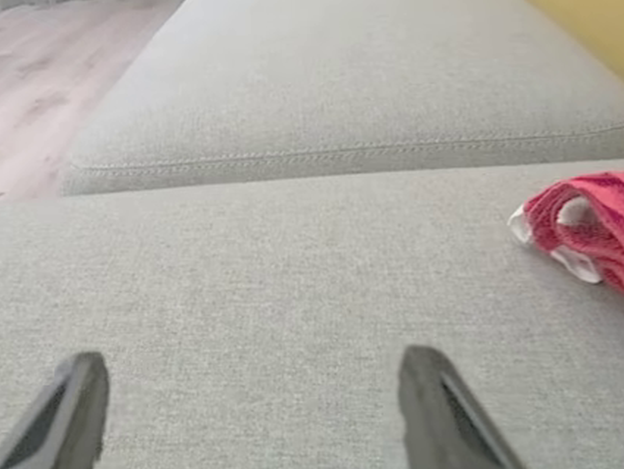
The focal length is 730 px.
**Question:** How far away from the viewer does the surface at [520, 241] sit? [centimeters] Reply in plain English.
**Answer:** The z-distance from the camera to the surface at [520, 241] is 36.5 cm.

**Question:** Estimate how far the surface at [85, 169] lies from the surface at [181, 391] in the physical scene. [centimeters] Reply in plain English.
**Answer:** The distance separating the surface at [181, 391] and the surface at [85, 169] is roughly 43.0 cm.

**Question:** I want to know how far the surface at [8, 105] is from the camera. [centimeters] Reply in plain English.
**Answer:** The surface at [8, 105] is at a depth of 212.8 cm.

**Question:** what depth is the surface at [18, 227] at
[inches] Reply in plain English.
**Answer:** From where the picture was taken, the surface at [18, 227] is about 16.8 in away.

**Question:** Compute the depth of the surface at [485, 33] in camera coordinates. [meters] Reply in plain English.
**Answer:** Relative to the camera, the surface at [485, 33] sits at a depth of 0.813 m.

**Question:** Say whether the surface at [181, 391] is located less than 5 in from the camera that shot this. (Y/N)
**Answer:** N

